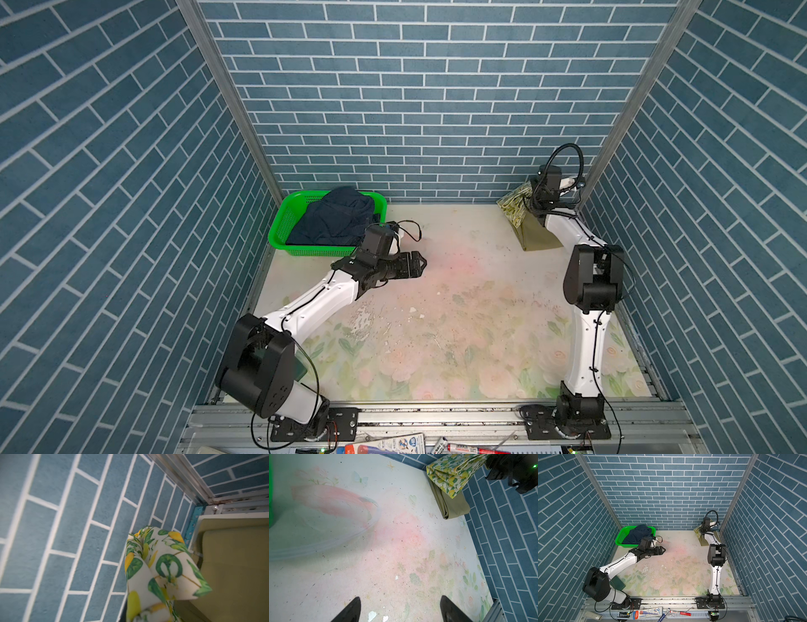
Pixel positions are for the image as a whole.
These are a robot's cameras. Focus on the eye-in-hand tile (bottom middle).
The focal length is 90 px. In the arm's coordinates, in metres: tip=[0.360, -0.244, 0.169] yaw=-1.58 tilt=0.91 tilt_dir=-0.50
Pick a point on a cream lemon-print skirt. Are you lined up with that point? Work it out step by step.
Cream lemon-print skirt: pixel (450, 473)
Going straight down, the gripper lands at: (367, 582)
Offset right in the picture ≈ 0.247 m
Offset up in the picture ≈ 0.360 m
Picture right, in the arm's axes = (cos(yaw), sin(yaw)) = (cos(-1.58), sin(-1.58)) = (-0.009, -1.000)
Picture up, in the arm's axes = (-sin(yaw), cos(yaw)) = (1.000, -0.009)
Move = offset right × picture right + offset up × picture up = 0.247 × (-0.009, -1.000) + 0.360 × (1.000, -0.009) = (0.358, -0.250) m
Target = tip + move = (0.360, -0.244) + (0.358, -0.250) = (0.718, -0.494) m
Length of the move = √(0.358² + (-0.250)²) = 0.437 m
Lined up (within 0.02 m)? 0.437 ≥ 0.02, so no
